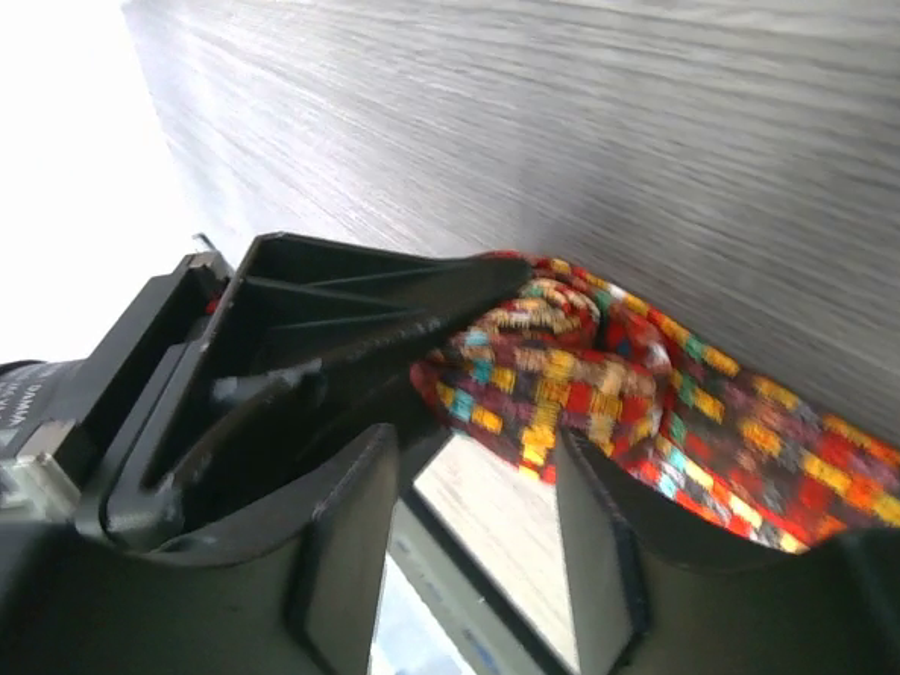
From fingertips to the fabric @ x=579, y=355, what's the distance? Answer in a sentence.
It measures 33 mm.
